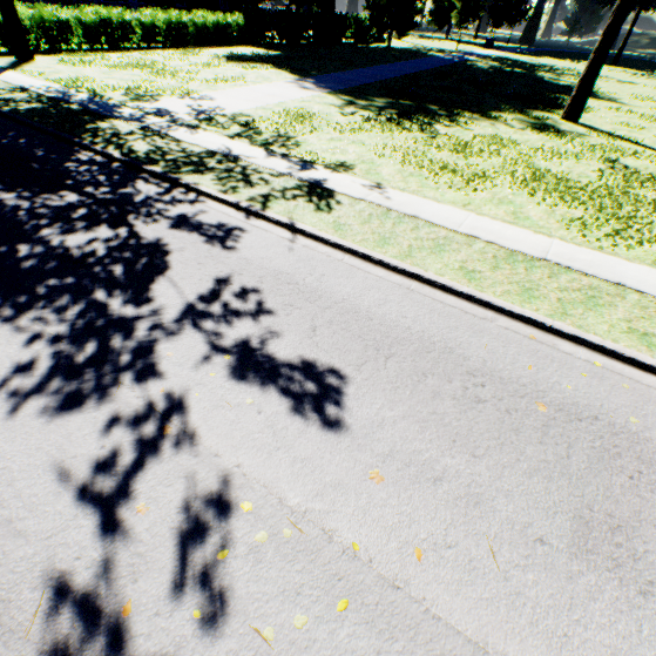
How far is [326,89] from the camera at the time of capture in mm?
19182

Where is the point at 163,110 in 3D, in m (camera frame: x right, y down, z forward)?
(-5.91, -7.81, 13.39)

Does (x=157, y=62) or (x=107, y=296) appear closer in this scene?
(x=107, y=296)

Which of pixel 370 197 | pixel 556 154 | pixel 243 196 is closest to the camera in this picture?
pixel 243 196

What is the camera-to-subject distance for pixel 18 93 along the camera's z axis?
13.1m

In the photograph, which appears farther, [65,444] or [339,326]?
[339,326]

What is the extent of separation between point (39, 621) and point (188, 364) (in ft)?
8.46

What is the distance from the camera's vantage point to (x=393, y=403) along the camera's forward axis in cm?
447

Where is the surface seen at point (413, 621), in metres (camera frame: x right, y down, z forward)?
(0.66, 2.26, 2.91)

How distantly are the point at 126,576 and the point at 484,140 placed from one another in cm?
1628

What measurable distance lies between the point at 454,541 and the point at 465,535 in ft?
0.40

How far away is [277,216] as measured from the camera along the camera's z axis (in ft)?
25.1

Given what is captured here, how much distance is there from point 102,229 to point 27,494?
5063 millimetres

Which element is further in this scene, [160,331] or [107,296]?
[107,296]

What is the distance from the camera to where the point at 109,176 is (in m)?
8.69

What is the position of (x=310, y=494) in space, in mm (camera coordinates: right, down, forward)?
(-168, 1577, 3557)

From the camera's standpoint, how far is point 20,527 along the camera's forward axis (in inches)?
122

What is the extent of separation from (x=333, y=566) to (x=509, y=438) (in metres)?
2.41

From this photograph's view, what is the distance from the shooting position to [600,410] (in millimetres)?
4710

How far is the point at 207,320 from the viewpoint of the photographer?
5.24 metres

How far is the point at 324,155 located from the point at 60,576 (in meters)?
11.1

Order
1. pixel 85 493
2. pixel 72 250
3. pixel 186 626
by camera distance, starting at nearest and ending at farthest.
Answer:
pixel 186 626 < pixel 85 493 < pixel 72 250

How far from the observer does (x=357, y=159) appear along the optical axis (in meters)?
11.2
